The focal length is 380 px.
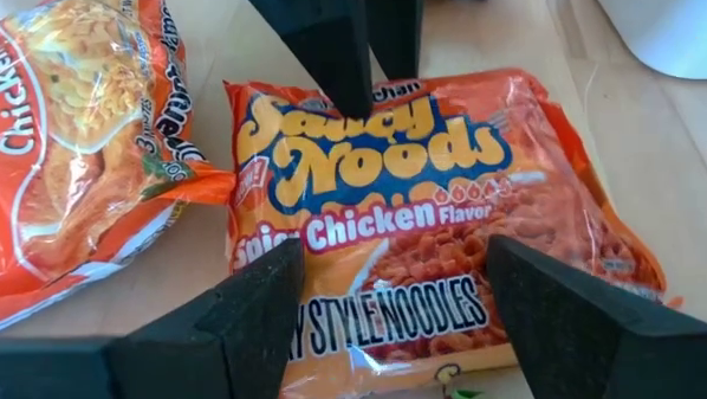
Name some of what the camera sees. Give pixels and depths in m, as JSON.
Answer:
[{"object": "orange Chicken packet", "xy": [72, 136], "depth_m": 0.119}]

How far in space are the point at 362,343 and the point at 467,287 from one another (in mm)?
32

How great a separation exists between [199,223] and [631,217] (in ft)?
0.551

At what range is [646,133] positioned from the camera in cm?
17.6

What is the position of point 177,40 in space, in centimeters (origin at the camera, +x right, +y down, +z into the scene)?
(-7.5, -6.8, 16.3)

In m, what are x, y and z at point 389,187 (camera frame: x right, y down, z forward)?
(0.011, -0.004, 0.114)

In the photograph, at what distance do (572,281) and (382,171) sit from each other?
59 mm

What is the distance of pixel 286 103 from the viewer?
0.431 feet

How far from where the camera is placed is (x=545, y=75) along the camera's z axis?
0.641 ft

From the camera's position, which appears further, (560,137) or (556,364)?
(560,137)

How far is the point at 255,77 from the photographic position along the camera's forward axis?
0.605ft

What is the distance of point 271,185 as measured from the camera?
116 millimetres

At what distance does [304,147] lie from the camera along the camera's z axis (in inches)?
4.80

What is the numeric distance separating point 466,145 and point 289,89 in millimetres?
65

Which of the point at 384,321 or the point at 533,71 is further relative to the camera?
the point at 533,71

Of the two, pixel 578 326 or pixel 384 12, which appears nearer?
pixel 578 326

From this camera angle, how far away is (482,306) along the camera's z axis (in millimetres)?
102

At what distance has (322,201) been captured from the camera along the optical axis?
0.371 ft
